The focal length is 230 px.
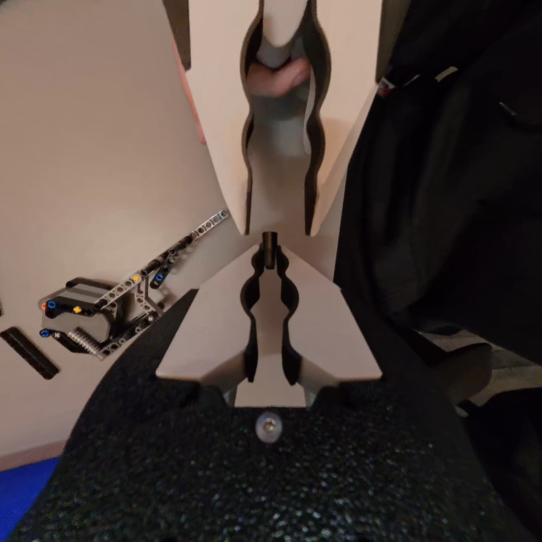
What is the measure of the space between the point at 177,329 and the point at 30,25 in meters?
0.25

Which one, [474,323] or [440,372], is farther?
[440,372]

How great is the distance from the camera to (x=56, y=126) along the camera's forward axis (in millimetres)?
175

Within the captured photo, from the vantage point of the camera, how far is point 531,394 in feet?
0.76

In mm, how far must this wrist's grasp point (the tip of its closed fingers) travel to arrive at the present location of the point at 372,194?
159

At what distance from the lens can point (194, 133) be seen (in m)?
0.20

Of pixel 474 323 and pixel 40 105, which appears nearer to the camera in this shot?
pixel 40 105

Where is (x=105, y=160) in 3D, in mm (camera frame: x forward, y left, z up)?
(187, 136, 90)

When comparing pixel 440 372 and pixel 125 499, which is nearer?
pixel 125 499

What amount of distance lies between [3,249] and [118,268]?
8.2 centimetres

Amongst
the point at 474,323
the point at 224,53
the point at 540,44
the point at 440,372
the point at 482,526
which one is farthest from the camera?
the point at 440,372

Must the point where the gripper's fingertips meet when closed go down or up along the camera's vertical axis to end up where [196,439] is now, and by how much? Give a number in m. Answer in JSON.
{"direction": "down", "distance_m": 0.050}

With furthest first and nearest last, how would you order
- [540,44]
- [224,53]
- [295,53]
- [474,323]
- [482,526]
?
[474,323] → [540,44] → [295,53] → [224,53] → [482,526]

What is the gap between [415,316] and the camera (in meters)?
0.31

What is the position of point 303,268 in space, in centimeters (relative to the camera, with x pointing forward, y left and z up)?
(11.1, -1.6, 0.1)

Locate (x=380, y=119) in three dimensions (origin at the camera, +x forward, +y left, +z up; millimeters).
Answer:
(247, -119, 164)

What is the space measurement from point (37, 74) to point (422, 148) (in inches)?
13.17

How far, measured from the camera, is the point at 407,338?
1.336 feet

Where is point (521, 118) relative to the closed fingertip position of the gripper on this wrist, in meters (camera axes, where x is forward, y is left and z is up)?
(0.030, -0.202, 0.108)

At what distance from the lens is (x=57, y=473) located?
1.81 inches

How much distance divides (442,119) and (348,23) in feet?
0.64

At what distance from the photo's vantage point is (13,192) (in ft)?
0.58

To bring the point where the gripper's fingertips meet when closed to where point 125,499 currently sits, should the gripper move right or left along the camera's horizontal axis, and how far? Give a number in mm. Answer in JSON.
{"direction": "left", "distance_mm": 26}

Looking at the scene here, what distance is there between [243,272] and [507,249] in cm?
25.0

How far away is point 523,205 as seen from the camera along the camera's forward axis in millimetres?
195

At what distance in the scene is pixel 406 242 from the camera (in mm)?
255

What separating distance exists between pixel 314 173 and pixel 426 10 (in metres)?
0.23
